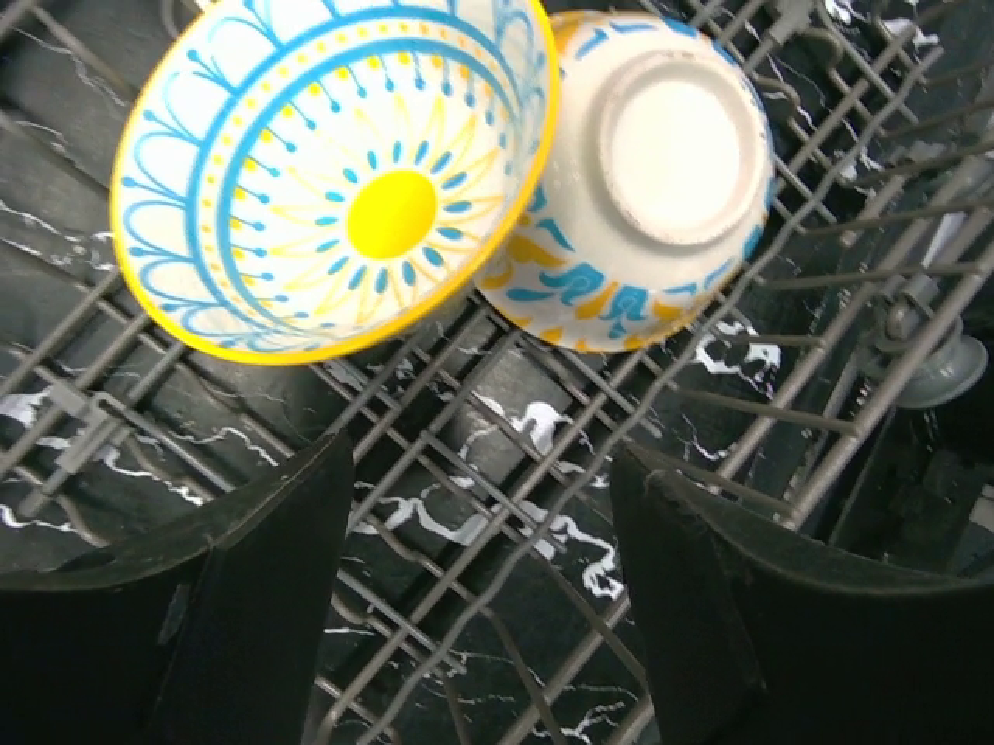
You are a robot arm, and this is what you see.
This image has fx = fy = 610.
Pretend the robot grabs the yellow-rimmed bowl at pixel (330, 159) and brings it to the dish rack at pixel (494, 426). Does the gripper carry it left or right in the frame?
right
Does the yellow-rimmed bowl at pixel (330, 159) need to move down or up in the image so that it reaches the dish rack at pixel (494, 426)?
down
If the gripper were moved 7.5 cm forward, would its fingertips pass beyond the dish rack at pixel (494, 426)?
yes
